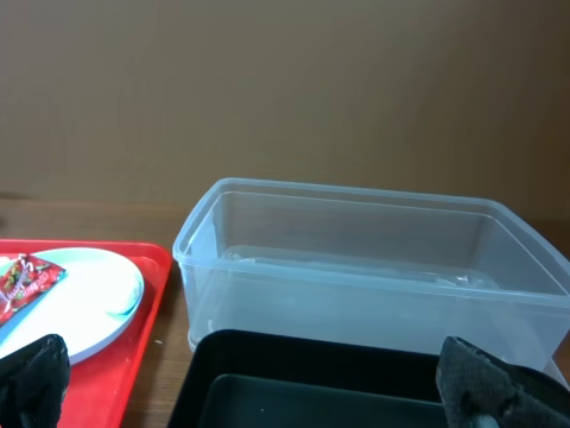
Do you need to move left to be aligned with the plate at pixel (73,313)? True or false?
true
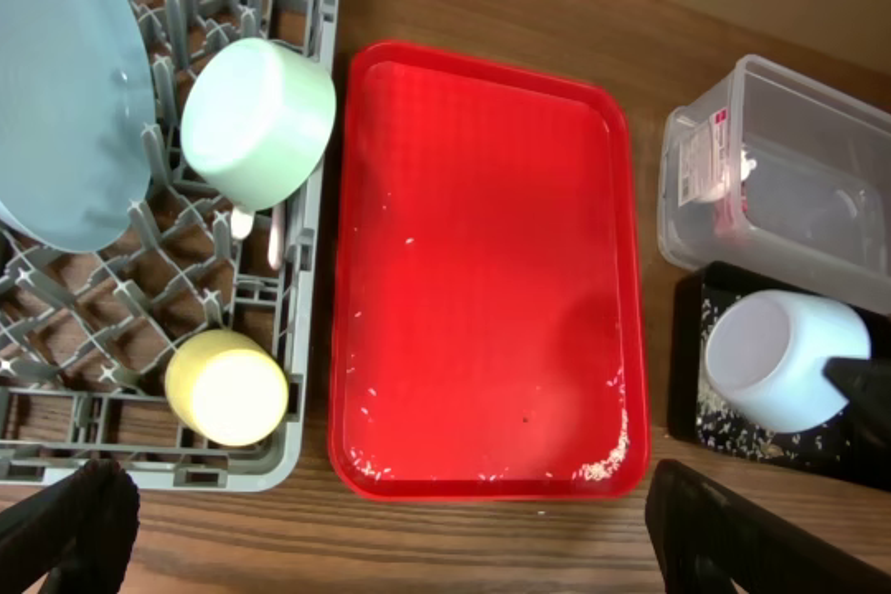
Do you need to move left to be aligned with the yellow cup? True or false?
true
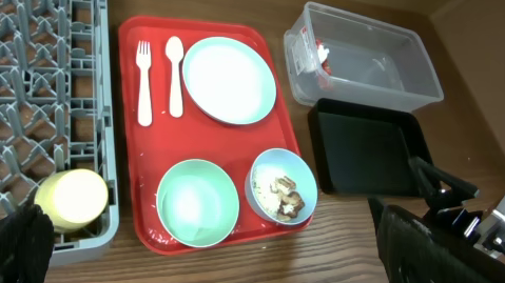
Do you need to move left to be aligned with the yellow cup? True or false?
true
